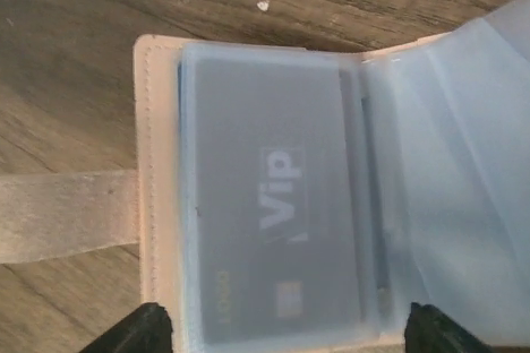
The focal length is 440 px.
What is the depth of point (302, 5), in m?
0.176
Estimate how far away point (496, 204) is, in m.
0.132
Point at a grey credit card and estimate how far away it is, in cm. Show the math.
Position in the image: (270, 254)
Endpoints: (262, 48), (275, 337)
Span in pixels = sqrt((275 - 262)**2 + (337 - 48)**2) = 289 px
True span ~ 9.1 cm
Depth = focal length * true span / span in pixels = 440 * 9.1 / 289 = 13.9 cm
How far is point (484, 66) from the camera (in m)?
0.134
